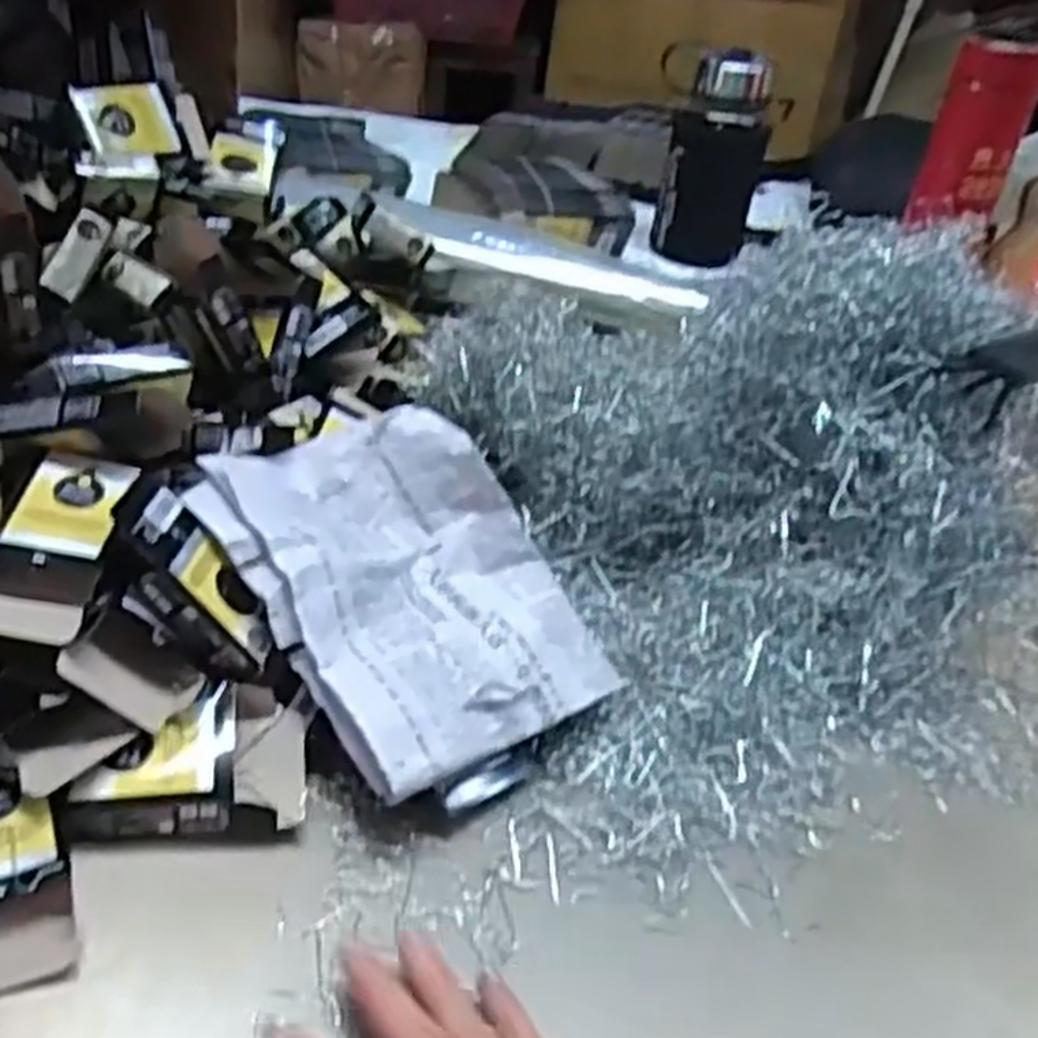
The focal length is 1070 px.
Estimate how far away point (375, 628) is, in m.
0.503
